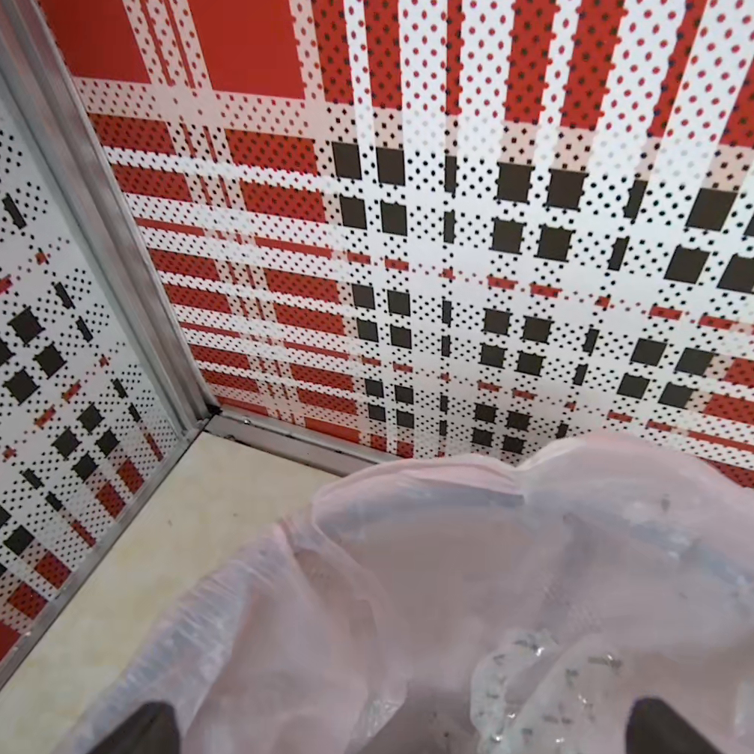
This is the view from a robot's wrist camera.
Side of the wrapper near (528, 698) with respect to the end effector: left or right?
right

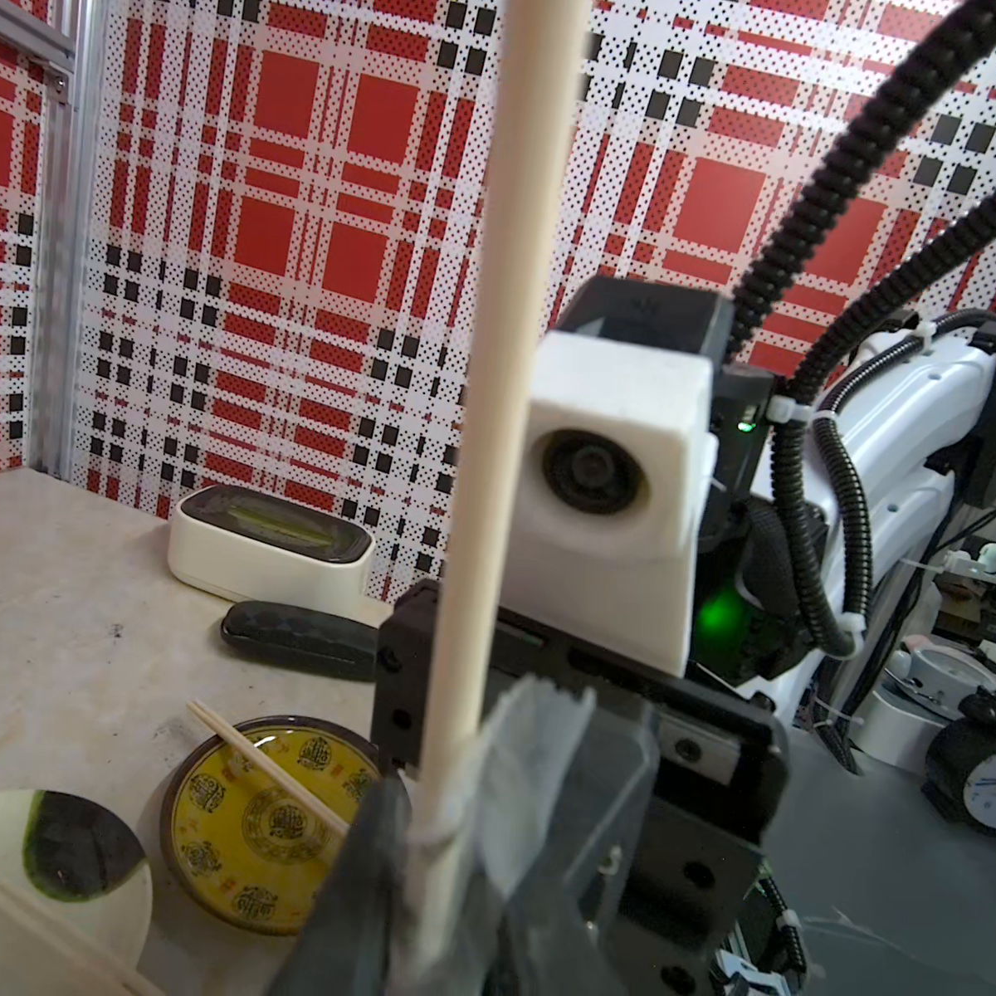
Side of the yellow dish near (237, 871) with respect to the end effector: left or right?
left

